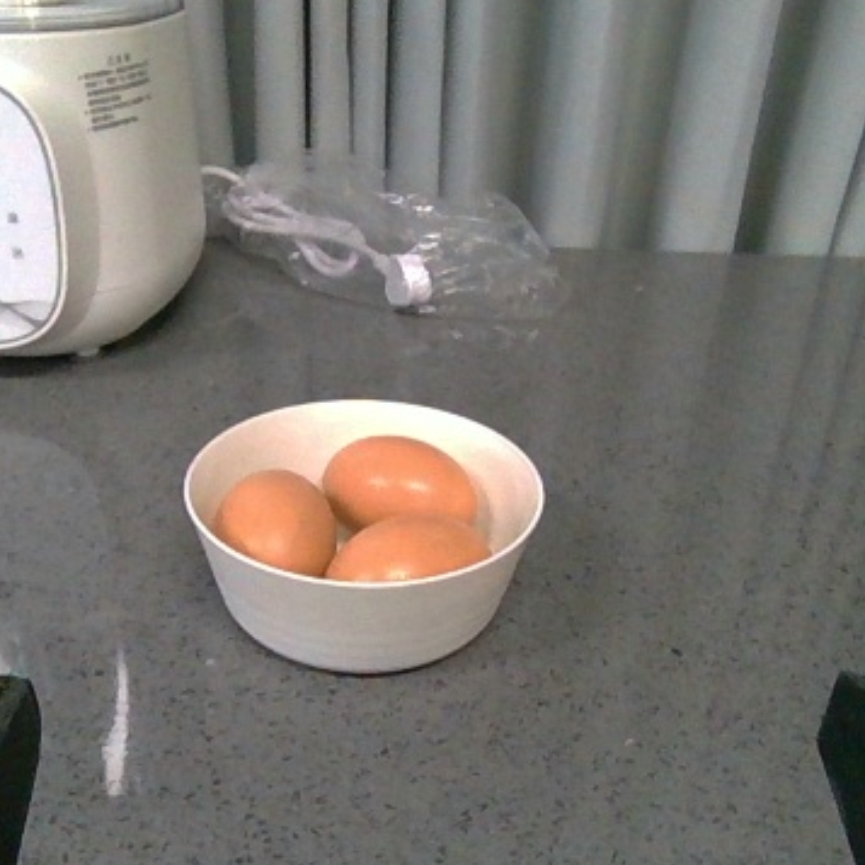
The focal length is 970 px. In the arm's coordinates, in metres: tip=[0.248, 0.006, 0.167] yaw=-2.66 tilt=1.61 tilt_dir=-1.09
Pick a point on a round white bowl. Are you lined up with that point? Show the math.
Round white bowl: at (367, 599)
Going straight down, the gripper lands: below the picture
Gap right in the picture ≈ -0.001 m
Gap up in the picture ≈ 0.152 m
Picture right, in the arm's axes = (cos(yaw), sin(yaw)) = (cos(-2.66), sin(-2.66)) = (-0.886, -0.463)
Picture up, in the arm's axes = (-sin(yaw), cos(yaw)) = (0.463, -0.886)
Move = gap right × picture right + gap up × picture up = -0.001 × (-0.886, -0.463) + 0.152 × (0.463, -0.886) = (0.071, -0.134) m
New position = tip + move = (0.248, 0.006) + (0.071, -0.134) = (0.319, -0.128) m
Distance to move = √(0.071² + (-0.134)²) = 0.152 m
Lined up (within 0.02 m)? 0.152 ≥ 0.02, so no
